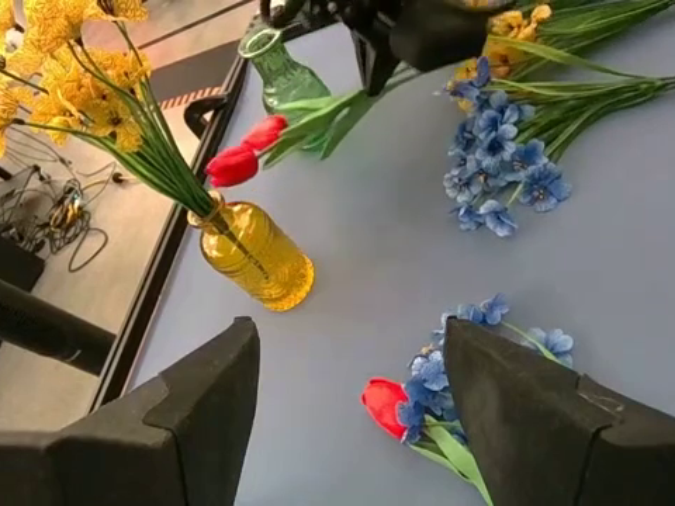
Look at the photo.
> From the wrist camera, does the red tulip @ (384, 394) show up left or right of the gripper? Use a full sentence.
Compared with the jaws, the red tulip @ (384, 394) is off to the right.
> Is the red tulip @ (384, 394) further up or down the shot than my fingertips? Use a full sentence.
In the shot, the red tulip @ (384, 394) appears further down.
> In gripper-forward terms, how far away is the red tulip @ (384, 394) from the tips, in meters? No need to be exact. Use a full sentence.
Along the gripper's pointing direction, the red tulip @ (384, 394) lies ahead of the fingertips by 0.16 meters.
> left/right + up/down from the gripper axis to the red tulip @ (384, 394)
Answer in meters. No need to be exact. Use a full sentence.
Aligning the claw with the red tulip @ (384, 394) in the gripper's own frame takes 0.04 meters right and 0.14 meters down.
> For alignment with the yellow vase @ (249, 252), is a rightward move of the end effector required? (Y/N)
N
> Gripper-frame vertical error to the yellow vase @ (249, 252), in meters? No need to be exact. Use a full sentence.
For the arm to point straight at the yellow vase @ (249, 252), its up/down shift in the gripper's own frame is 0.07 meters down.
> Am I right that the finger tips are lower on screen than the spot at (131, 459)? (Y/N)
N.
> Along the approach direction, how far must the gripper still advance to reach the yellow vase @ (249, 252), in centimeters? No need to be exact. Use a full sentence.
The remaining forward travel before the fingers are even with the yellow vase @ (249, 252) is 25 centimeters.
